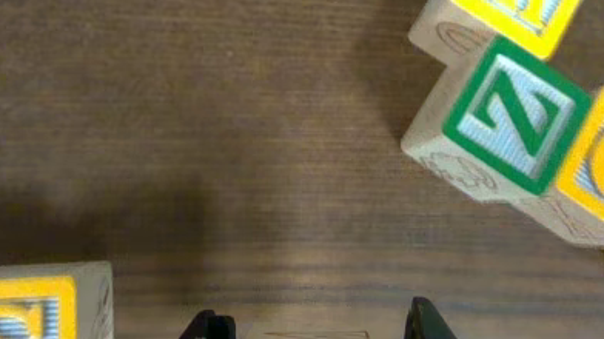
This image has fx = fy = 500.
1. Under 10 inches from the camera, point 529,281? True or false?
True
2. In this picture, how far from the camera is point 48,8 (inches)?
5.5 inches
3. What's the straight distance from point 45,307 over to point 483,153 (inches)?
4.0 inches
